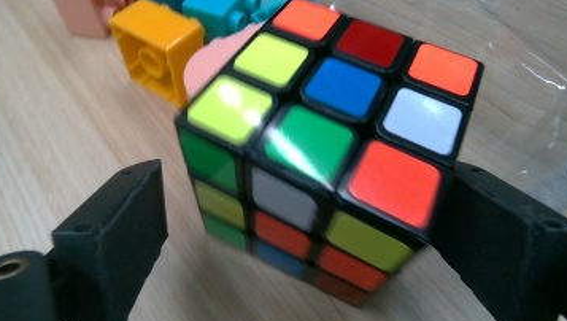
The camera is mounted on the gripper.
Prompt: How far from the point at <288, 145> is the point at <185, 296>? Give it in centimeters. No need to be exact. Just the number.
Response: 7

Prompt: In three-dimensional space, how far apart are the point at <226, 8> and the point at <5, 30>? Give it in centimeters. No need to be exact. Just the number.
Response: 12

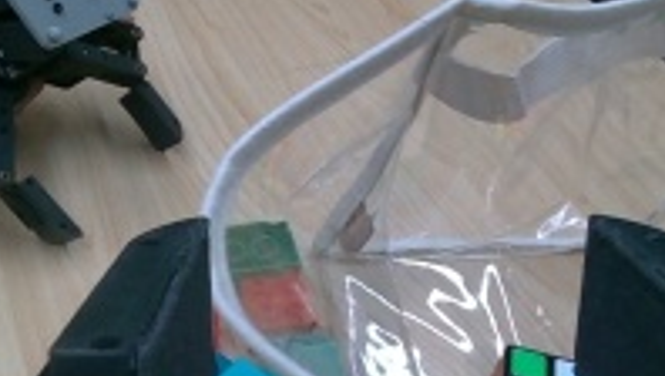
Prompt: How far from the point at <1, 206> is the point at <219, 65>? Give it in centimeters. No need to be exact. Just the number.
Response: 18

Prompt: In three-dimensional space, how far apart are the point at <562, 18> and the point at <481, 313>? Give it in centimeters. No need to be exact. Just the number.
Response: 20

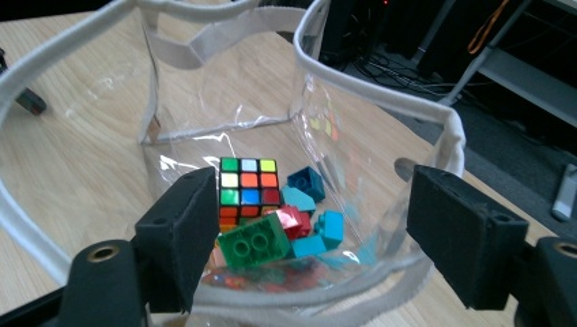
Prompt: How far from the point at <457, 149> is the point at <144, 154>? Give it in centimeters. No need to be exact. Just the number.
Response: 32

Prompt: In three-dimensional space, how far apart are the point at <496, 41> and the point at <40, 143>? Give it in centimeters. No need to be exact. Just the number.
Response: 193

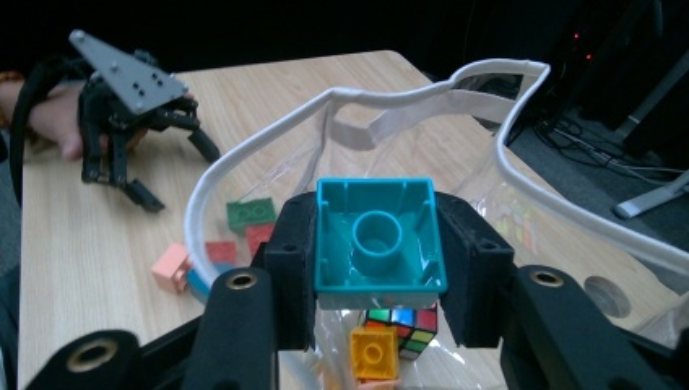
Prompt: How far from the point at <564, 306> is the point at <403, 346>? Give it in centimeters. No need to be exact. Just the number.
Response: 26

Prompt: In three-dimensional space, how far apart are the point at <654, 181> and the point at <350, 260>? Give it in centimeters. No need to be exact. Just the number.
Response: 213

